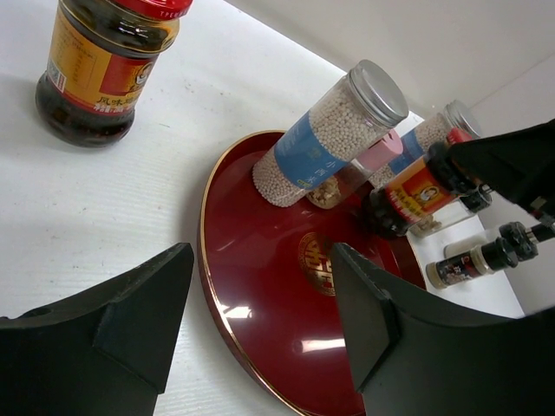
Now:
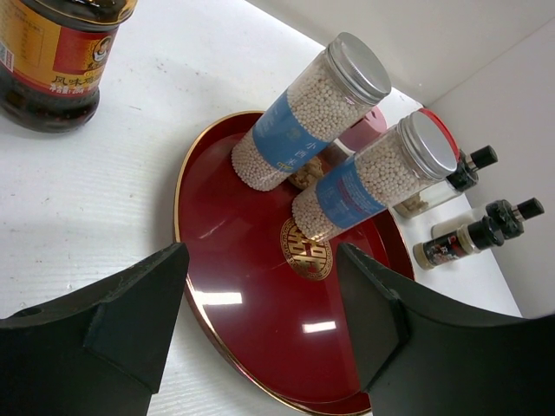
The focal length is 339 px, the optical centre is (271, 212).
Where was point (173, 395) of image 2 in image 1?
[195, 401]
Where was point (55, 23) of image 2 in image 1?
[106, 51]
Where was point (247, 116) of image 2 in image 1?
[269, 135]
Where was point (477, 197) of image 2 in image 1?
[490, 218]
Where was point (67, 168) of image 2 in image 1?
[102, 181]
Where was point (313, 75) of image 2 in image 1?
[335, 99]
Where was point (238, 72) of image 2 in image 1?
[259, 93]
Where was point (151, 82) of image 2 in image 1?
[179, 102]
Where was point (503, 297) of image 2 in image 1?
hidden
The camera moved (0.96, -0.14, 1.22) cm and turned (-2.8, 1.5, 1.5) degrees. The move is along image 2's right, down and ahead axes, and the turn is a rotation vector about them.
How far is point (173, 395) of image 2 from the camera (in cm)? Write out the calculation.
Same point in image 1: (195, 401)
Lens distortion: small
With the camera's turn undone = (195, 401) rotated by (2.8, -1.5, -1.5) degrees = (192, 383)
Shift in x = 192 - 173 = 19 px
Pixels from centre = 192 - 271 = -79 px
Depth = (focal length * move right - pixels from centre * move ahead) / shift = (339 * 0.96 - (-79) * 1.22) / 19 = (325.44 - (-96.38)) / 19 = 421.82 / 19 = 22.2 cm
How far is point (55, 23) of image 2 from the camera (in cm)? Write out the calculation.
Same point in image 1: (106, 51)
Lens distortion: small
With the camera's turn undone = (106, 51) rotated by (2.8, -1.5, -1.5) degrees = (86, 33)
Shift in x = 86 - 55 = 31 px
Pixels from centre = 86 - 271 = -185 px
Depth = (focal length * move right - pixels from centre * move ahead) / shift = (339 * 0.96 - (-185) * 1.22) / 31 = (325.44 - (-225.7)) / 31 = 551.14 / 31 = 17.8 cm
